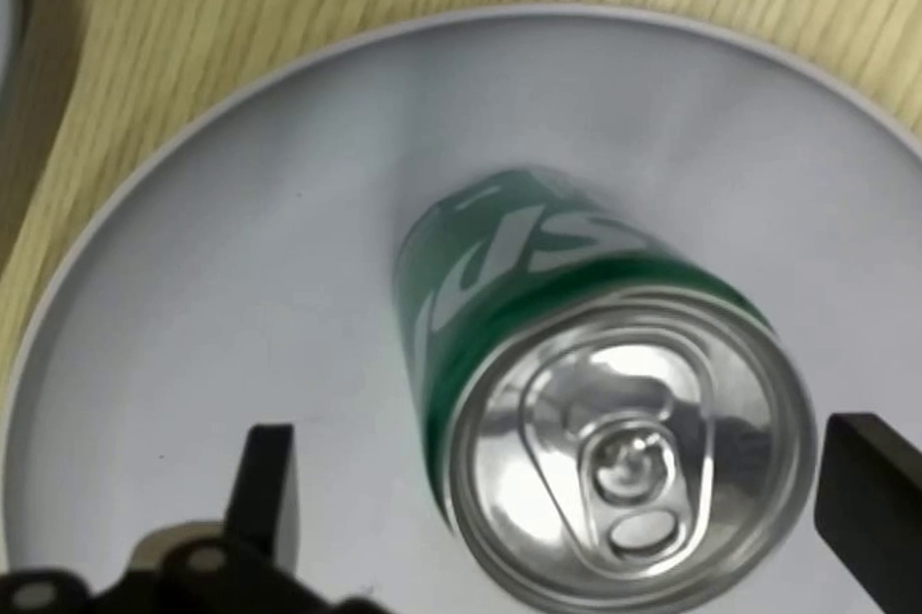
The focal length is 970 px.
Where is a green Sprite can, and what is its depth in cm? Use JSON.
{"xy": [618, 430], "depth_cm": 13.8}
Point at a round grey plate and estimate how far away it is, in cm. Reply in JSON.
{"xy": [215, 327], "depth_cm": 24.0}
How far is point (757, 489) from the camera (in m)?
0.141
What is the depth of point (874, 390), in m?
0.247
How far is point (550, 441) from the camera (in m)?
0.140
